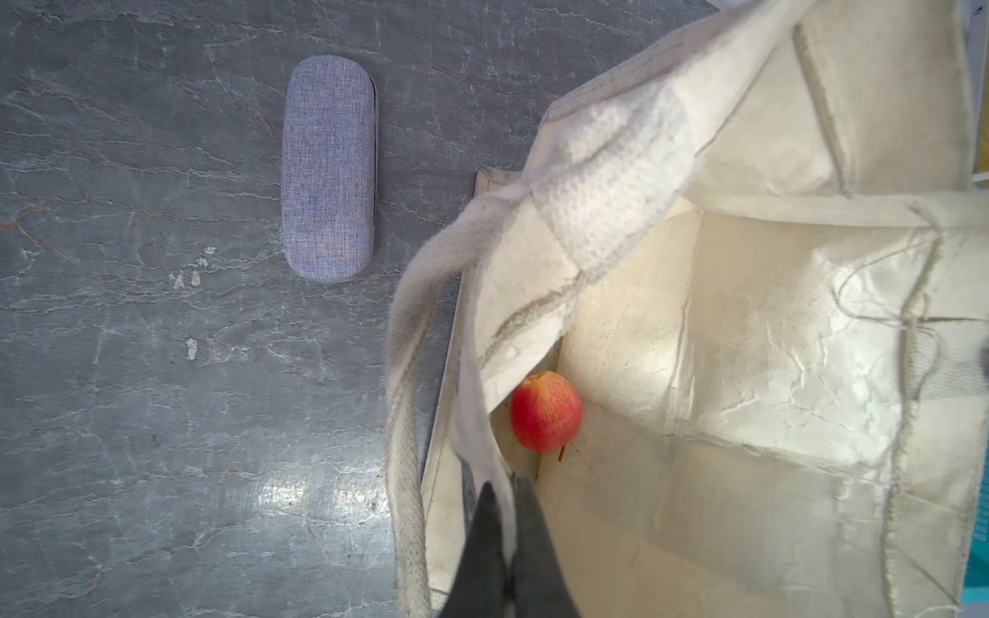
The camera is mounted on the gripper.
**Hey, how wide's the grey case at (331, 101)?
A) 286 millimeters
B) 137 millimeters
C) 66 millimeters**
C

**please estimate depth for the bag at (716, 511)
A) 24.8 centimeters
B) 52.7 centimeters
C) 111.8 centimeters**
A

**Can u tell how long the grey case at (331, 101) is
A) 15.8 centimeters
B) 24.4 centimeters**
A

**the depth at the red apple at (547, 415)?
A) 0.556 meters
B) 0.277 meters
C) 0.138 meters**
B

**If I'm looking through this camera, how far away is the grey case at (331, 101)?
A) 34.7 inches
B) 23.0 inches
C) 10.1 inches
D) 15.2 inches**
C

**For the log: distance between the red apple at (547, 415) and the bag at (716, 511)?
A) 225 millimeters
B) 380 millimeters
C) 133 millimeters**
C

